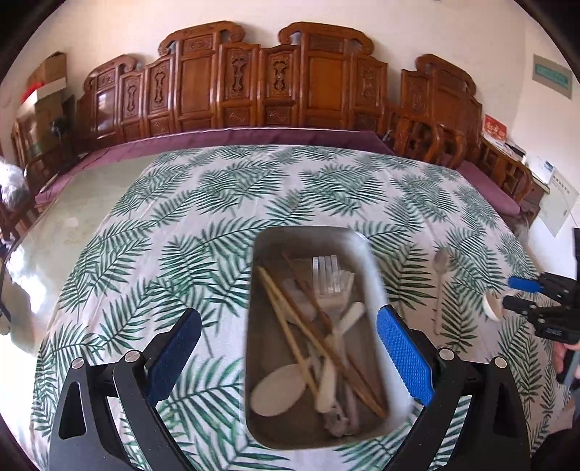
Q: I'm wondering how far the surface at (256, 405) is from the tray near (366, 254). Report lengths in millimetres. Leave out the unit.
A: 179
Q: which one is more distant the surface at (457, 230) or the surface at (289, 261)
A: surface at (457, 230)
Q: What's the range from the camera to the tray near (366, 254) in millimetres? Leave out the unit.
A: 227
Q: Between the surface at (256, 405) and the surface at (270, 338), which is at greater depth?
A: surface at (270, 338)
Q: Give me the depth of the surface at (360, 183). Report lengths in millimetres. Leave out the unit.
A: 429
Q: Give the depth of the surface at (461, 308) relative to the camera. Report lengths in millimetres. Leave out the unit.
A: 228
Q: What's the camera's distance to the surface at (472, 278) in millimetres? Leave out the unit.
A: 264
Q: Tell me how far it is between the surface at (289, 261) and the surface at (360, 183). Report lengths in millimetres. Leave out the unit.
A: 271
